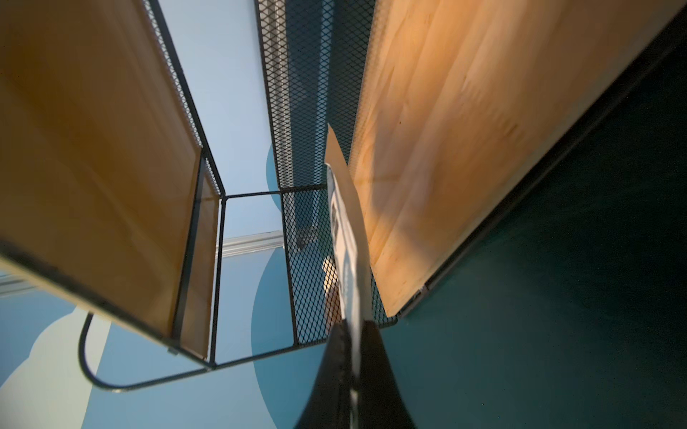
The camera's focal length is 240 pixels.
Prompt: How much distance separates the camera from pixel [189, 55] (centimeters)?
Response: The estimated depth of pixel [189, 55] from the camera is 34.7 centimeters.

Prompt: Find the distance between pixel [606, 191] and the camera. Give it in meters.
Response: Pixel [606, 191] has a depth from the camera of 0.075 meters.

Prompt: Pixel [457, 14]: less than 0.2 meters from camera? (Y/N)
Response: Y

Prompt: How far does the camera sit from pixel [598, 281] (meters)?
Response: Pixel [598, 281] appears at a camera distance of 0.079 meters.

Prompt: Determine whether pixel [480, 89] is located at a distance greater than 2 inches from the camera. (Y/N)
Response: Y

